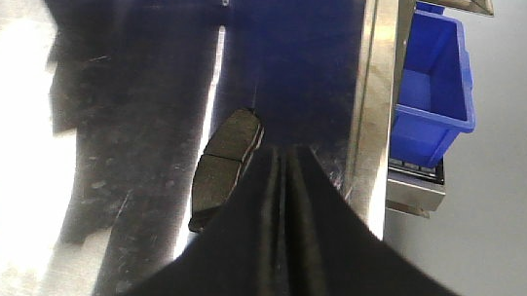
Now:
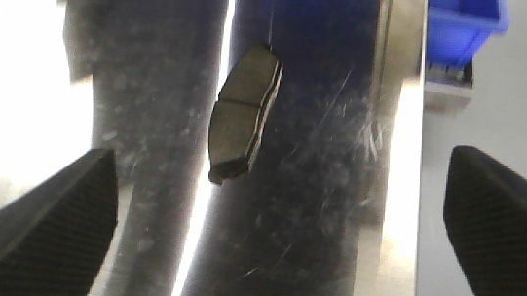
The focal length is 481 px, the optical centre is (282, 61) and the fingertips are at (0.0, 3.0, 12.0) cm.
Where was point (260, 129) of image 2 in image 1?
[240, 182]
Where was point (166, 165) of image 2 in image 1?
[149, 213]
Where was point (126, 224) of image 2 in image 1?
[105, 266]
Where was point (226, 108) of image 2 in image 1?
[210, 162]
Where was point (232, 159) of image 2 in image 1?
[213, 207]
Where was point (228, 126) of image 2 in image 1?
[211, 177]
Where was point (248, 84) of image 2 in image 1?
[232, 141]
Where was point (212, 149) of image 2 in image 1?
[195, 198]
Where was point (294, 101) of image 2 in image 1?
[273, 158]
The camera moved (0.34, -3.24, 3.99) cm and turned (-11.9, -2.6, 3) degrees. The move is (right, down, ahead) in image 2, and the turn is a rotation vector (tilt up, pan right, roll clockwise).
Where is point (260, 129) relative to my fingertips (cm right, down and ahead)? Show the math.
Match in image 1: (240, 182)
Lens distortion: small
Without the rotation = (240, 182) rotated by (11.9, 2.6, -3) degrees = (267, 81)
Shift in y = 81 − 129 = -48 px
Pixels from centre = 81 − 61 = 20 px
Depth = (focal length × move down − pixels from centre × move ahead) / shift = (481 × (-3.24) − 20 × 3.99) / (-48) = (-1558.44 − 79.8) / (-48) = -1638.24 / (-48) = 34.1 cm
Right of the camera = (x − centre x) × depth / focal length = (260 − 282) × 34.1 / 481 = -1.6 cm
Down from the camera = (y − centre y) × depth / focal length = (129 − 61) × 34.1 / 481 = 4.8 cm
From the fingertips = (right, down, depth) − fingertips = (-1.6, 4.8, 34.1) − (0.0, 3.0, 12.0) = (-1.6, 1.8, 22.1) cm
If I closed now, would that point be between the fingertips? no
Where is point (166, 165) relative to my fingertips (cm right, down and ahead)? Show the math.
Match in image 1: (149, 213)
Lens distortion: small
Without the rotation = (149, 213) rotated by (11.9, 2.6, -3) degrees = (183, 113)
Shift in y = 113 − 165 = -52 px
Pixels from centre = 113 − 61 = 52 px
Depth = (focal length × move down − pixels from centre × move ahead) / shift = (481 × (-3.24) − 52 × 3.99) / (-52) = (-1558.44 − 207.48) / (-52) = -1765.92 / (-52) = 34.0 cm
Right of the camera = (x − centre x) × depth / focal length = (166 − 282) × 34.0 / 481 = -8.2 cm
Down from the camera = (y − centre y) × depth / focal length = (165 − 61) × 34.0 / 481 = 7.4 cm
From the fingertips = (right, down, depth) − fingertips = (-8.2, 7.4, 34.0) − (0.0, 3.0, 12.0) = (-8.2, 4.4, 22.0) cm
If I closed now, would that point be between the fingertips? no
